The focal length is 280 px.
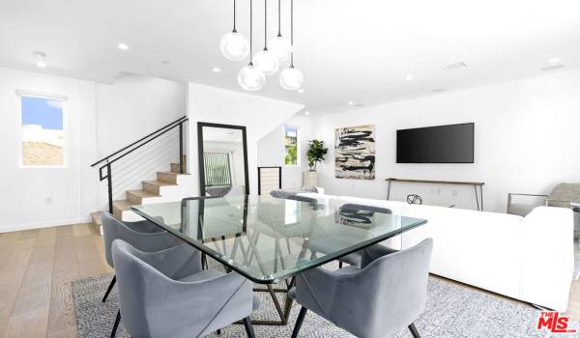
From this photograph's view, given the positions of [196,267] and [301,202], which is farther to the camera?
[301,202]

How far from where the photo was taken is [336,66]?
4125 millimetres

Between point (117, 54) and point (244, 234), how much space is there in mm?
3393

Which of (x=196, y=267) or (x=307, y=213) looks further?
(x=307, y=213)

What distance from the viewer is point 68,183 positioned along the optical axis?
15.3ft

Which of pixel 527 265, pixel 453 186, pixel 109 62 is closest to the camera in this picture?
pixel 527 265

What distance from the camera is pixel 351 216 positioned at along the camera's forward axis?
217cm

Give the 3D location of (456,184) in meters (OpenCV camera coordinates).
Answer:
(3.45, 0.33, 5.71)

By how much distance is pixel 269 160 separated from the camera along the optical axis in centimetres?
757

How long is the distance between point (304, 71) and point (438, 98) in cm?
333

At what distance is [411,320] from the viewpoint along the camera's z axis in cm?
128

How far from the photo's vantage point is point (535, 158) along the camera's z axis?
475cm

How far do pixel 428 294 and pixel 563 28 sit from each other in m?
3.16

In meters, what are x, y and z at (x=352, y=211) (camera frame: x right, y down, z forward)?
(0.53, 0.37, 2.37)

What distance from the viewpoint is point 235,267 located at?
41.2 inches

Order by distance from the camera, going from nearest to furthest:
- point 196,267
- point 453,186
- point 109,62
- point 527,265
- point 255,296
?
point 255,296 < point 196,267 < point 527,265 < point 109,62 < point 453,186

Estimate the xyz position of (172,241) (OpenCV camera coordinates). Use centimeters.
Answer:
(-91, 57, 214)

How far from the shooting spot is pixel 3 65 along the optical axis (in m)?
4.04

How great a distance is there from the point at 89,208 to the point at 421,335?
5.35m

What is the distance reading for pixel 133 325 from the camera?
1.08m

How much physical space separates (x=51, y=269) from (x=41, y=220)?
2304 mm

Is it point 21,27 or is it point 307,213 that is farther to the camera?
point 21,27

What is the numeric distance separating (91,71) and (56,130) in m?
1.25
